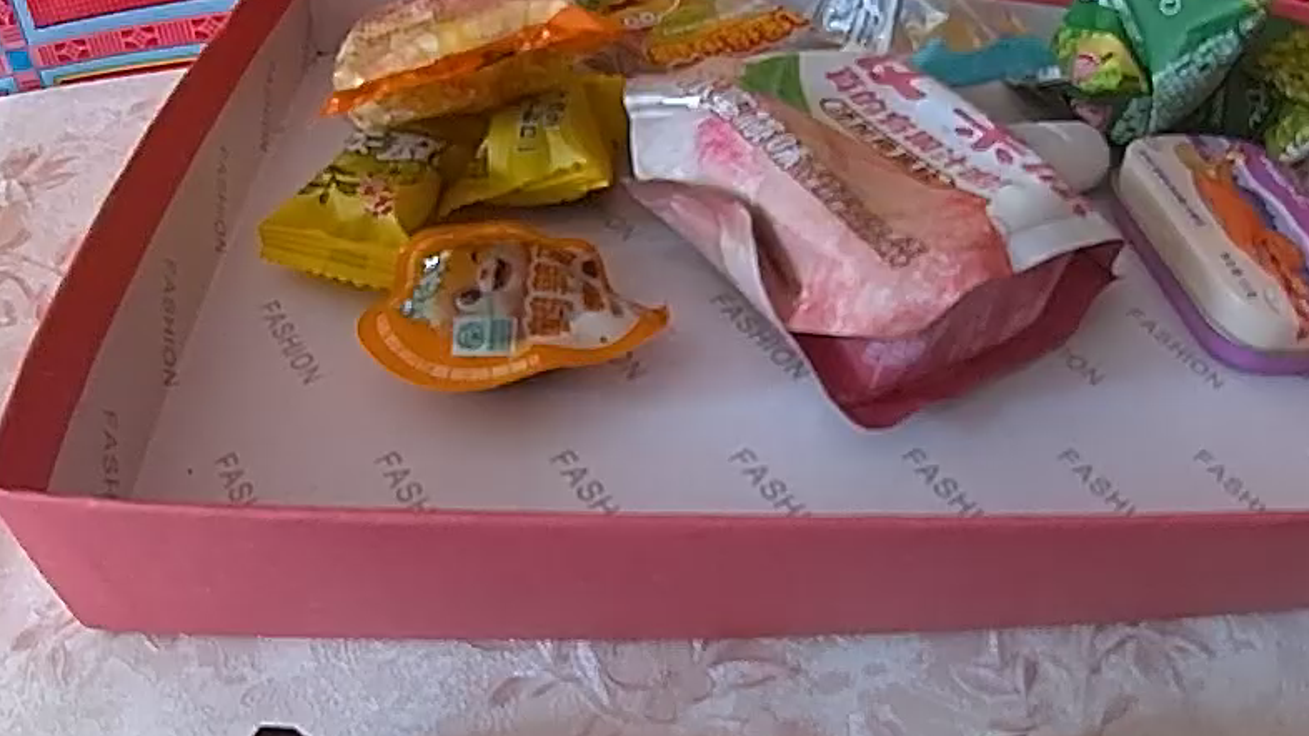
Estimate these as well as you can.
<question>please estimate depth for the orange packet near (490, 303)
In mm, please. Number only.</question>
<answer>147</answer>
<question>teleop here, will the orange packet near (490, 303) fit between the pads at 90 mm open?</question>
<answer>yes</answer>
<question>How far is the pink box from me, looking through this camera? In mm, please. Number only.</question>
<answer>163</answer>
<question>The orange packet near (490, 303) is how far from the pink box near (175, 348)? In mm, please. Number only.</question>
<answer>61</answer>
